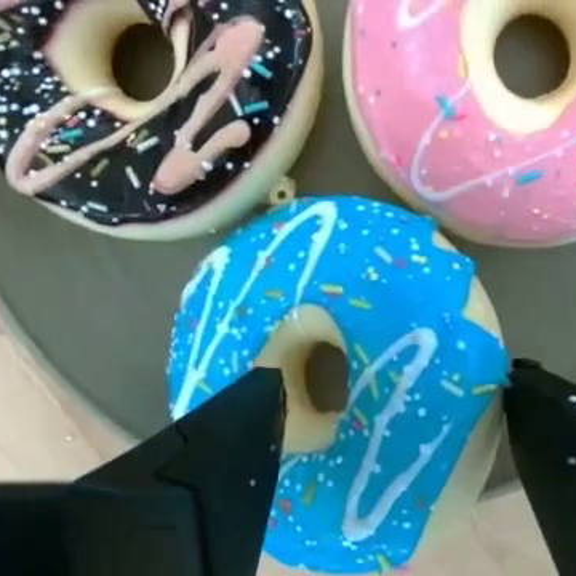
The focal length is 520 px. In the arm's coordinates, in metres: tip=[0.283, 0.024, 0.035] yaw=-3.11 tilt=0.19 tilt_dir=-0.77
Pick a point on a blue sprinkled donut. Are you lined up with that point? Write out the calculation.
Blue sprinkled donut: at (344, 274)
Spot straight below the gripper: (395, 379)
Error right in the picture ≈ -0.011 m
Error up in the picture ≈ 0.021 m
Picture right, in the arm's axes = (cos(yaw), sin(yaw)) = (cos(-3.11), sin(-3.11)) = (-1.000, -0.032)
Picture up, in the arm's axes = (-sin(yaw), cos(yaw)) = (0.032, -1.000)
Move = error right · picture right + error up · picture up = -0.011 · (-1.000, -0.032) + 0.021 · (0.032, -1.000) = (0.012, -0.021) m
Target = tip + move = (0.283, 0.024) + (0.012, -0.021) = (0.295, 0.003) m
Distance to move = √(0.012² + (-0.021)²) = 0.024 m
Lined up (within 0.02 m)? 0.024 ≥ 0.02, so no
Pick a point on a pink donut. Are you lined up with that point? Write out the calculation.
Pink donut: at (532, 170)
Spot straight below the gripper: (395, 379)
Error right in the picture ≈ 0.025 m
Error up in the picture ≈ 0.043 m
Picture right, in the arm's axes = (cos(yaw), sin(yaw)) = (cos(-3.11), sin(-3.11)) = (-1.000, -0.032)
Picture up, in the arm's axes = (-sin(yaw), cos(yaw)) = (0.032, -1.000)
Move = error right · picture right + error up · picture up = 0.025 · (-1.000, -0.032) + 0.043 · (0.032, -1.000) = (-0.024, -0.044) m
Target = tip + move = (0.283, 0.024) + (-0.024, -0.044) = (0.259, -0.020) m
Distance to move = √((-0.024)² + (-0.044)²) = 0.050 m
Lined up (within 0.02 m)? 0.050 ≥ 0.02, so no
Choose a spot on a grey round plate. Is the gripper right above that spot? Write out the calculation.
Grey round plate: at (88, 287)
Spot straight below the gripper: (395, 379)
Error right in the picture ≈ -0.089 m
Error up in the picture ≈ 0.010 m
Picture right, in the arm's axes = (cos(yaw), sin(yaw)) = (cos(-3.11), sin(-3.11)) = (-1.000, -0.032)
Picture up, in the arm's axes = (-sin(yaw), cos(yaw)) = (0.032, -1.000)
Move = error right · picture right + error up · picture up = -0.089 · (-1.000, -0.032) + 0.010 · (0.032, -1.000) = (0.089, -0.007) m
Target = tip + move = (0.283, 0.024) + (0.089, -0.007) = (0.372, 0.017) m
Distance to move = √(0.089² + (-0.007)²) = 0.089 m
Lined up (within 0.02 m)? 0.089 ≥ 0.02, so no
